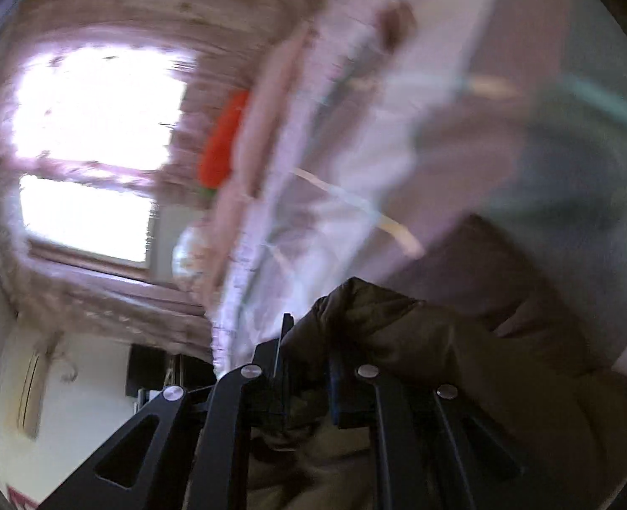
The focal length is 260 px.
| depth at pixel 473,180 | 8 inches. |
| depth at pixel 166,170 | 43 inches. |
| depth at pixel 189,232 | 42 inches. |
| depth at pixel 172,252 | 56 inches. |
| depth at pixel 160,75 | 32 inches. |
